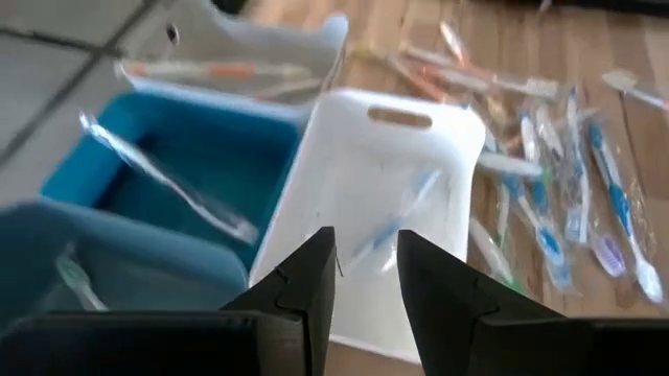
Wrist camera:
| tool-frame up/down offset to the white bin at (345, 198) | 6 centimetres down |
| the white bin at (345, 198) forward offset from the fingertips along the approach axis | 21 centimetres |
